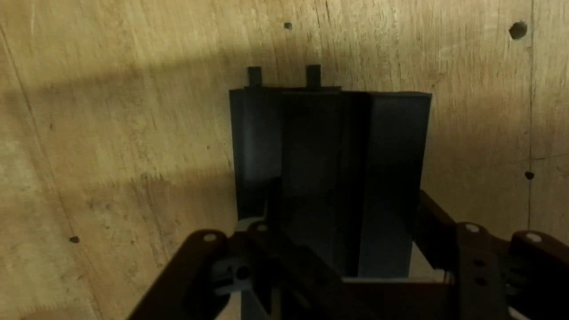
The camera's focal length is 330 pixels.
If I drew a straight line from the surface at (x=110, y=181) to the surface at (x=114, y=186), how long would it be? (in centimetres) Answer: 0.5 cm
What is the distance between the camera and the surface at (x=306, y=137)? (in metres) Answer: 0.147 m
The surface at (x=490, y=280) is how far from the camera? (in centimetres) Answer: 8.8 cm
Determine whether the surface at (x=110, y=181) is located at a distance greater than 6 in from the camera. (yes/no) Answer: Yes
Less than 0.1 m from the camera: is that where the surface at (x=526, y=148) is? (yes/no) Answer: No
